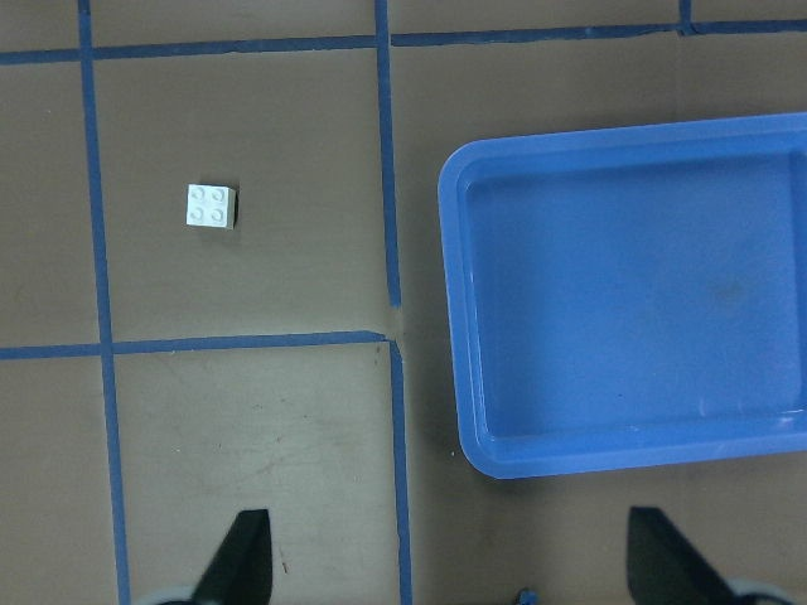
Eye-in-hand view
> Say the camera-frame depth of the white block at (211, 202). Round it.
18 inches
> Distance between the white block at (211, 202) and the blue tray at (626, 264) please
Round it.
13 inches
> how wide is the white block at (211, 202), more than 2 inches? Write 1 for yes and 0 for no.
0
